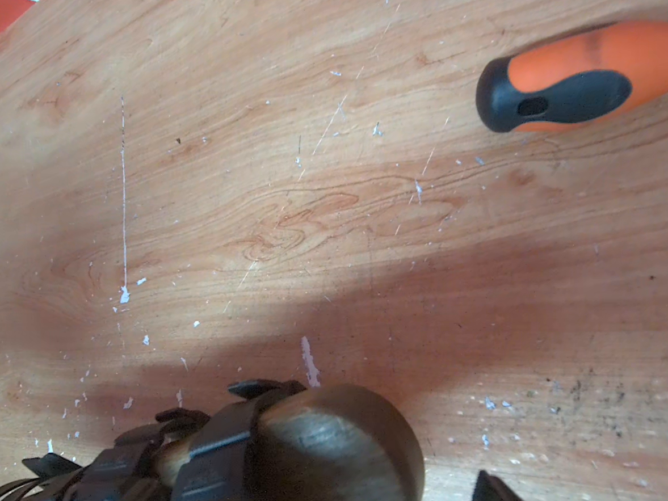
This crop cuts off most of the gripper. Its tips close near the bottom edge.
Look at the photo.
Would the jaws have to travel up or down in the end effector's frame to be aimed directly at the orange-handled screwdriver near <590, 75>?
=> up
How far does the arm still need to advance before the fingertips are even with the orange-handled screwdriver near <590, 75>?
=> 9.6 cm
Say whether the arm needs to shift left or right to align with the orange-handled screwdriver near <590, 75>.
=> right
